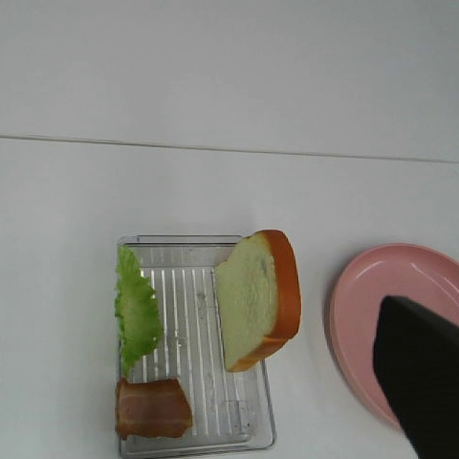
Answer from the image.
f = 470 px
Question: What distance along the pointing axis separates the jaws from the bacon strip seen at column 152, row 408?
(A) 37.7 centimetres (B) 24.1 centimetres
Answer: B

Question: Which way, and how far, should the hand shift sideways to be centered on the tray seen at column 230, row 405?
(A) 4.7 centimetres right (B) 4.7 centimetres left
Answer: A

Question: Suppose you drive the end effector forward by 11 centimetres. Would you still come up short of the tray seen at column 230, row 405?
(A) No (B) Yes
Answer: B

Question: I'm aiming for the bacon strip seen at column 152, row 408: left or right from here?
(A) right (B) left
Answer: B

